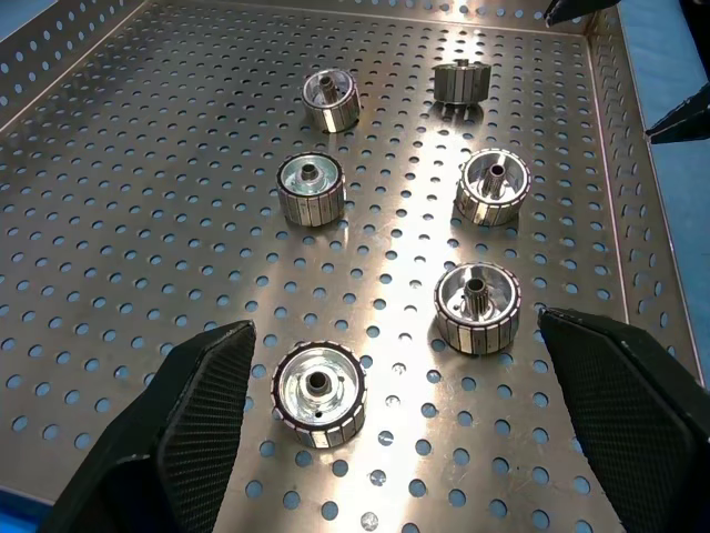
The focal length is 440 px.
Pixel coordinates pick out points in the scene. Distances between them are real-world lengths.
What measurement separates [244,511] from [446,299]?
0.399 feet

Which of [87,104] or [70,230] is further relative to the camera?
[87,104]

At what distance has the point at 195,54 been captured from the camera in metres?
0.344

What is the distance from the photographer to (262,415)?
0.633 ft

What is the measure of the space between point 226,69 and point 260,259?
180 millimetres

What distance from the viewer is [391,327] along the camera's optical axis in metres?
0.215

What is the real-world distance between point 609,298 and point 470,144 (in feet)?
0.413

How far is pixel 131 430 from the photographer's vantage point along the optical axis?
6.4 cm

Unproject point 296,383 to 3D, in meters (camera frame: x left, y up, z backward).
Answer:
(0.024, -0.046, -0.179)

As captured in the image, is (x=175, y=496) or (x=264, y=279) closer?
(x=175, y=496)

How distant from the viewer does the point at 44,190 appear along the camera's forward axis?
10.66 inches

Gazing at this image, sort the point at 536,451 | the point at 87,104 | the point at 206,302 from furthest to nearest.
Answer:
the point at 87,104 → the point at 206,302 → the point at 536,451

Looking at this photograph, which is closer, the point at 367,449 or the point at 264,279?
the point at 367,449

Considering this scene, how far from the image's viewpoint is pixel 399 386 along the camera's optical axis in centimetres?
19.9

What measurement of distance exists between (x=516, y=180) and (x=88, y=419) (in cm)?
24.0

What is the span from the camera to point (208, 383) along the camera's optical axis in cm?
7.7

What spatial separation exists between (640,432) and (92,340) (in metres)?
0.228

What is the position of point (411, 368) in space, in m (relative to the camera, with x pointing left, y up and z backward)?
(-0.026, -0.045, -0.204)

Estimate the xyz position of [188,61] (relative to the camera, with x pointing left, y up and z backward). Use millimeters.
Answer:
(130, 163, -339)

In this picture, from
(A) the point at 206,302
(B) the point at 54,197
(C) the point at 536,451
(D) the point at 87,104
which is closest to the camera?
(C) the point at 536,451

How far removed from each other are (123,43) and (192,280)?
251 millimetres

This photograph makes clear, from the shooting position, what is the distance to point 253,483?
0.178 meters

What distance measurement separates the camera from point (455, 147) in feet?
0.925
